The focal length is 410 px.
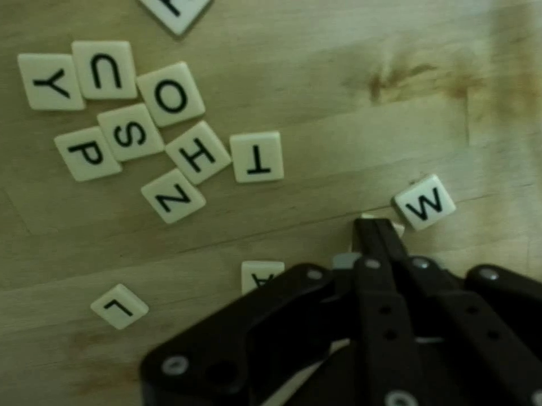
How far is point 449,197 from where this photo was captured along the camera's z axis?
16.5cm

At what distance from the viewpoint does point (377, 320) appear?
92mm

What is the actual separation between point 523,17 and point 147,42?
0.13m

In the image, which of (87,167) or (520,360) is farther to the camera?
(87,167)

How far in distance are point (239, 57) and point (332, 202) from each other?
0.07m

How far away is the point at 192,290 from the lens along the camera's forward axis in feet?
0.63

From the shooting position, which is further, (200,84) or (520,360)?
(200,84)

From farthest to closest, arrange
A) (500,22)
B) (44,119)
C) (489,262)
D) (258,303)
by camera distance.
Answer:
(489,262) > (44,119) > (500,22) > (258,303)

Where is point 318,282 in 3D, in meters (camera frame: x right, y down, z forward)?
(0.014, 0.022, 0.116)

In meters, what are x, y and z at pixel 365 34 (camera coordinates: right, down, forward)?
(0.032, -0.057, 0.139)

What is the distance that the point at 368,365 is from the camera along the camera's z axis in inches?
2.98

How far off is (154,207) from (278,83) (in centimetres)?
6.9

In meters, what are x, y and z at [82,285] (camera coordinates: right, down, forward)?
(-0.084, 0.037, 0.191)

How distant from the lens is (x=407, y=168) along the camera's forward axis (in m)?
0.16

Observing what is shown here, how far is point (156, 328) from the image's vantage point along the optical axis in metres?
0.20

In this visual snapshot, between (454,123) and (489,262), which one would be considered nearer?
(454,123)

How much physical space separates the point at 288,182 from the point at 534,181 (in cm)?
9.9

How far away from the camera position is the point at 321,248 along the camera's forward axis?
179 millimetres

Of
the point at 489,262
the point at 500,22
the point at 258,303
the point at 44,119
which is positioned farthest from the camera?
the point at 489,262

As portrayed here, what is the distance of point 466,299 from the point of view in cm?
9.8

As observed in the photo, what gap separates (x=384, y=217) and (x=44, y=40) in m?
0.14

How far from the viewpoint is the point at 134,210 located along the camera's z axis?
173 mm
